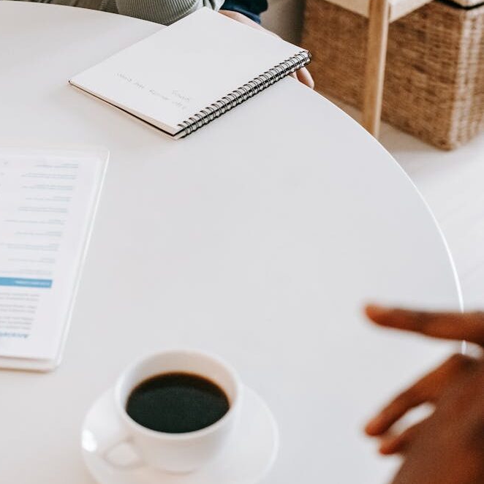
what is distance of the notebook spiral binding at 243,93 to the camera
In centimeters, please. about 132.0 centimeters
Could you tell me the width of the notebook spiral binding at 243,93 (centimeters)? about 1.3 centimeters
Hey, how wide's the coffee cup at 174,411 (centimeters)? about 8.8 centimeters
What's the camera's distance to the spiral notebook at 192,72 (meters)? about 1.358 meters
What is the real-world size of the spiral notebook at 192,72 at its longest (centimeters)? about 23.1 centimeters
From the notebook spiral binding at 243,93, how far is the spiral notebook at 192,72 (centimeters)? about 6.5 centimeters
